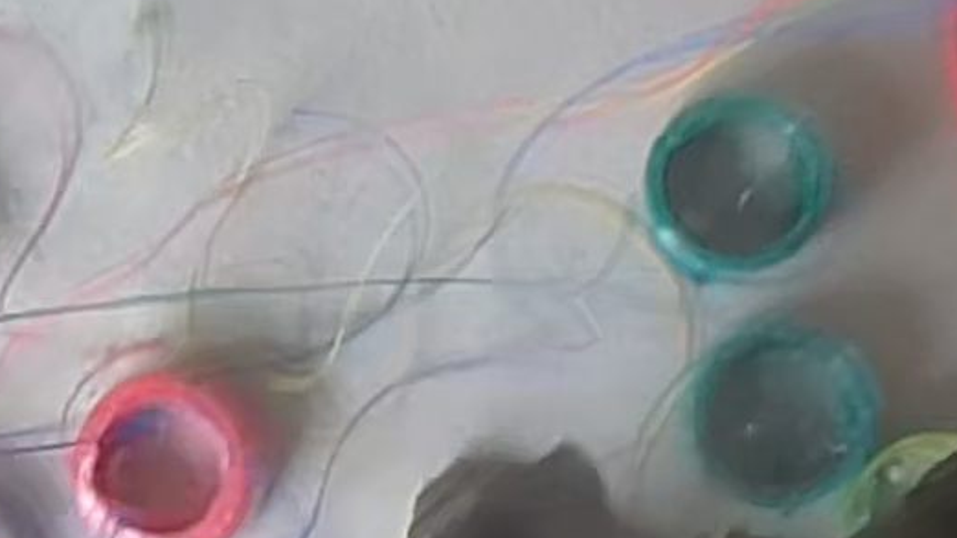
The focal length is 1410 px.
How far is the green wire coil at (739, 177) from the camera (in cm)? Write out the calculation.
Endpoints: (642, 187), (835, 187)
True span ~ 18.9 cm
Apparent span = 835 - 642 = 193 px
Depth = focal length * true span / apparent span = 1410 * 18.9 / 193 = 138.1 cm
